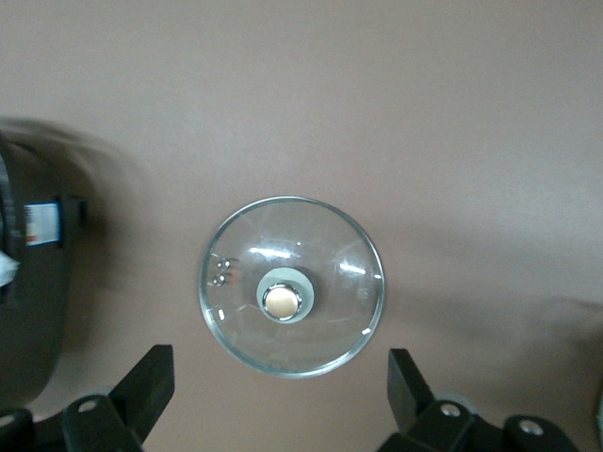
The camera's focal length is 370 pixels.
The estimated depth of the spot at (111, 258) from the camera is 497mm.
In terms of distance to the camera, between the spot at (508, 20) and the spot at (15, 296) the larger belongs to the spot at (508, 20).
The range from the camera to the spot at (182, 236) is 486mm.
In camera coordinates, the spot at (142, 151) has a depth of 477mm.
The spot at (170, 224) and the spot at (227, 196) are 88mm apart.
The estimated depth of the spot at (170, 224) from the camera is 485mm.
